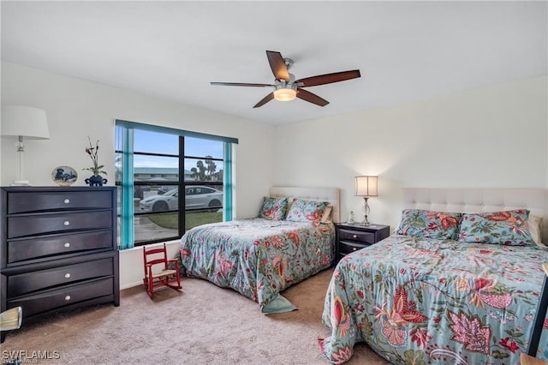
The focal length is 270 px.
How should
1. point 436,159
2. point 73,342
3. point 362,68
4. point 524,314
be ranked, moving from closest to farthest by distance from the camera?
point 524,314
point 73,342
point 362,68
point 436,159

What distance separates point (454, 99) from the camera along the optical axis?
11.3 feet

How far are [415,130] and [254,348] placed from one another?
11.1ft

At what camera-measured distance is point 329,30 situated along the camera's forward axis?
2.04m

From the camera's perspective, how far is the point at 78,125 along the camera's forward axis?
3057 mm

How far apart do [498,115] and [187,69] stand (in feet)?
11.8

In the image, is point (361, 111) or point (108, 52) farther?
point (361, 111)

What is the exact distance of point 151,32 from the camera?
2.07m

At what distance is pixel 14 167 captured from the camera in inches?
104

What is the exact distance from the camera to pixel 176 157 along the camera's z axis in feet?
13.6

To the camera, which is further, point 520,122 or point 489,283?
point 520,122

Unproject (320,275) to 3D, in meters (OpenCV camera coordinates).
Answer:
(0.66, 1.32, 3.79)

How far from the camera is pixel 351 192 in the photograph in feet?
14.4

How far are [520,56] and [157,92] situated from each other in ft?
13.0

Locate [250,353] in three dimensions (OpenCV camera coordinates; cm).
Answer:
(-18, 132, 206)

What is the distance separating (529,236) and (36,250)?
467 centimetres

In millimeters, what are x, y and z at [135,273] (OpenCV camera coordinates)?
(-1807, 1192, 3480)

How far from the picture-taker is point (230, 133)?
465 centimetres

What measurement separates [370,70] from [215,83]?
5.25 feet

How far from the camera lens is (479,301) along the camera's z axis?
1.65m

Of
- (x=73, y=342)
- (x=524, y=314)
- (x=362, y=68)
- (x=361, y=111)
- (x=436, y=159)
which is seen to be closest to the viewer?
(x=524, y=314)

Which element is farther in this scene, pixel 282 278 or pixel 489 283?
pixel 282 278

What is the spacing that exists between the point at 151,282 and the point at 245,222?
5.28 ft
